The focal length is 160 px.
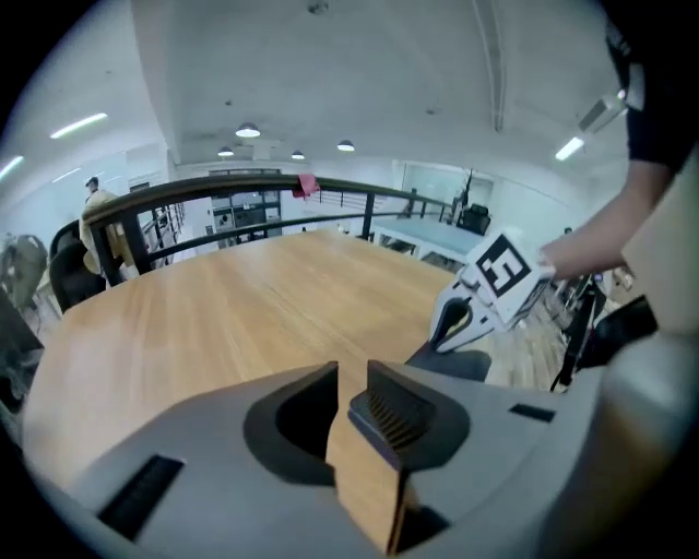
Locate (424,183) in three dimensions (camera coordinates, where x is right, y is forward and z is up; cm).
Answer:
(258.3, 508.0, 339.0)

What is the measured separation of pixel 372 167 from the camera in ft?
17.318

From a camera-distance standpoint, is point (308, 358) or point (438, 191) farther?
point (438, 191)

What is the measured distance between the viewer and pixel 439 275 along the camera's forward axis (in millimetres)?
496

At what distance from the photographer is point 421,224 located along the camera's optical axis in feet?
4.951

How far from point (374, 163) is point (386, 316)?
21.415 feet

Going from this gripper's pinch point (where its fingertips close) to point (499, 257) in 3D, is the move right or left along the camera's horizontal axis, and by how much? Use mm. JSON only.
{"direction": "right", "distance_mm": 162}

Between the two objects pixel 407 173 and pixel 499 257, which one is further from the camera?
pixel 407 173

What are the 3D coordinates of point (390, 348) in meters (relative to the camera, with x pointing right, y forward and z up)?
(0.064, 0.252, -0.113)

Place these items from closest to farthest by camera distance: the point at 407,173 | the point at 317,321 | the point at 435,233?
the point at 317,321, the point at 435,233, the point at 407,173

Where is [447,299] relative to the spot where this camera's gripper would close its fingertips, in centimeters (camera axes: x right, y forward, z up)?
(14.3, 12.8, 2.1)

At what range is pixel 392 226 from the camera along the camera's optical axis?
1.275 m

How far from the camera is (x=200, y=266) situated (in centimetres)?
41.0

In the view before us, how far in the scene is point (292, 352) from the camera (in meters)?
0.230

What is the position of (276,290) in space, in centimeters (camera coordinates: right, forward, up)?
(-16.9, 35.6, -2.6)

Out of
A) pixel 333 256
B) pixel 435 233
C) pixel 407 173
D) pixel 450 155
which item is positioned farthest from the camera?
pixel 407 173

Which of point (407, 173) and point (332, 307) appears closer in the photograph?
point (332, 307)

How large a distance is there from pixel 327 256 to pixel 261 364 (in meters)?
0.405

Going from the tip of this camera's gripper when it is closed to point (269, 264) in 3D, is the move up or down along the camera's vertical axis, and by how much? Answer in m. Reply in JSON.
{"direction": "up", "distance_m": 0.098}

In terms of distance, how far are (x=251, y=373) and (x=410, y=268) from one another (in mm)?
501

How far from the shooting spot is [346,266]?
49.3cm

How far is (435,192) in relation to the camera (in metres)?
4.950

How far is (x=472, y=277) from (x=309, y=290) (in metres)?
0.314

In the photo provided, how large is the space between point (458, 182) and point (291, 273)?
6.148 meters

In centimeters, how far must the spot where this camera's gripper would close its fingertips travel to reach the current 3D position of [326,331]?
17.6

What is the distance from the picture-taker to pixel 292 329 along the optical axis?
26.9cm

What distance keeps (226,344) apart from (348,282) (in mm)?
296
